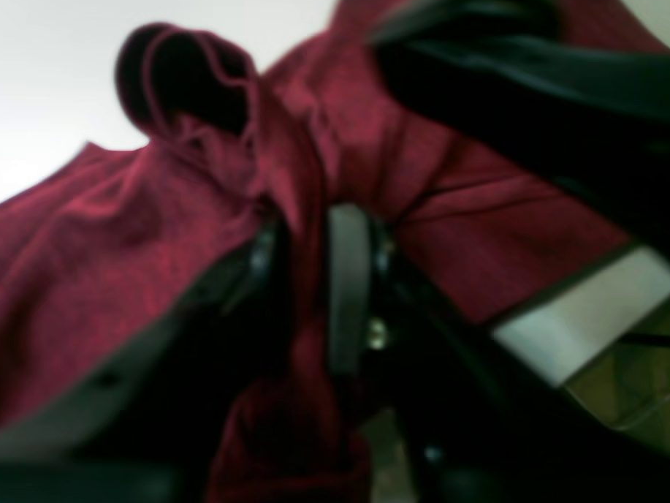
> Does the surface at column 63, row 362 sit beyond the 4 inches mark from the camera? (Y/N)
Y
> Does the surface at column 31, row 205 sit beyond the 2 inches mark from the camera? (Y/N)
Y
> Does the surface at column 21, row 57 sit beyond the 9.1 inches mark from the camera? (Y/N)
N
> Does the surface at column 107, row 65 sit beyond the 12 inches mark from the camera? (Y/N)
N
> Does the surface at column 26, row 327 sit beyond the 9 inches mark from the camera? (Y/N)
N
